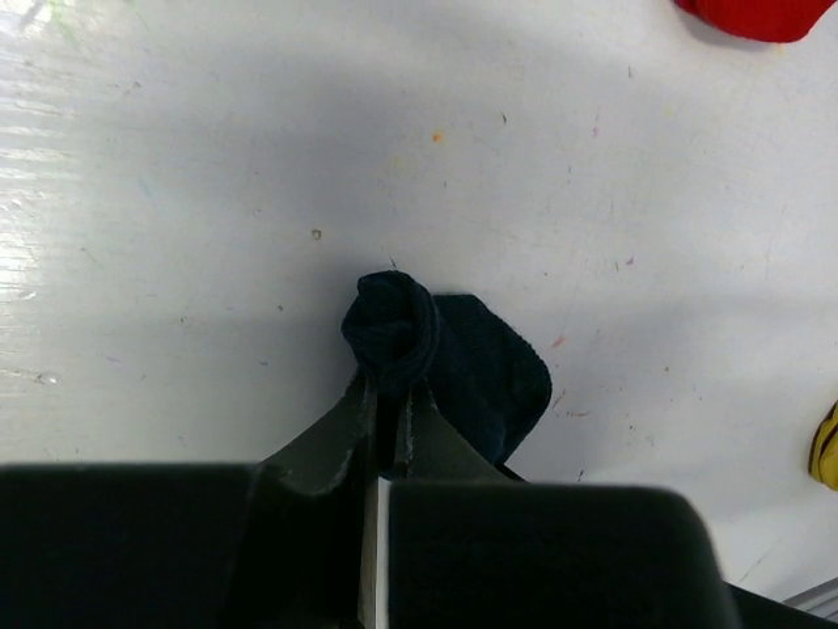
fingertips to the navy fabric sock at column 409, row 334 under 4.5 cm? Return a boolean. true
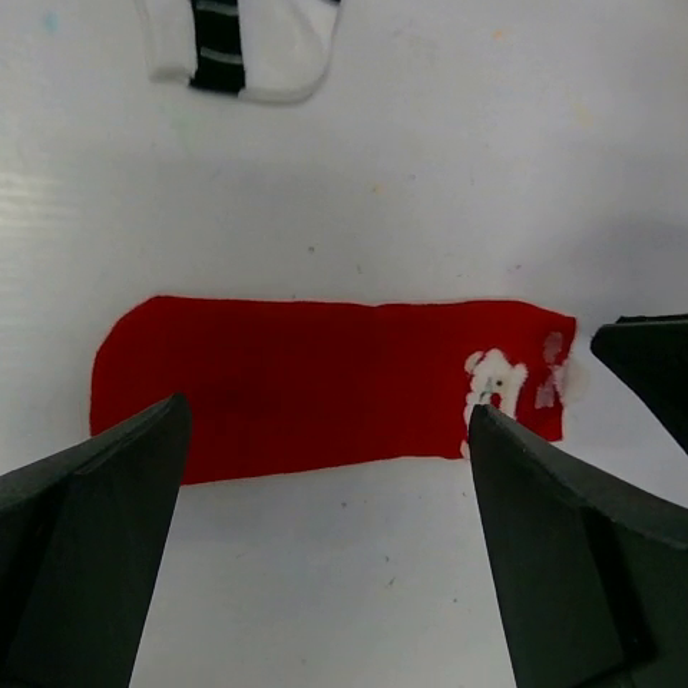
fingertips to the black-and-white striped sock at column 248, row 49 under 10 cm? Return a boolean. false
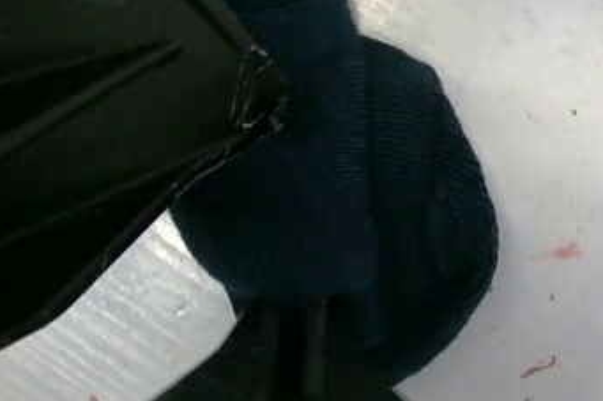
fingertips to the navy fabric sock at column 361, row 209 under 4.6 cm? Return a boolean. true
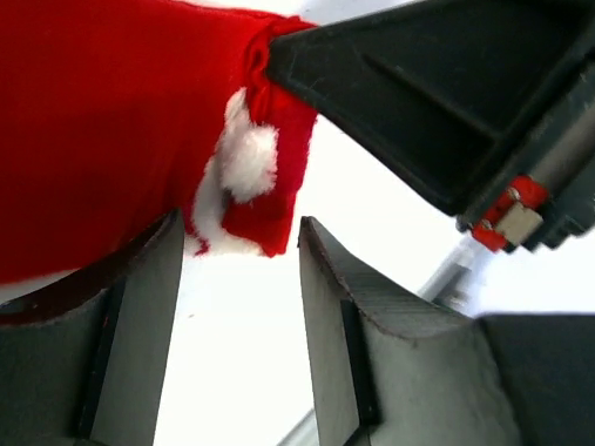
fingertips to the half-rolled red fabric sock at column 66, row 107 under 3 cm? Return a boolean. false
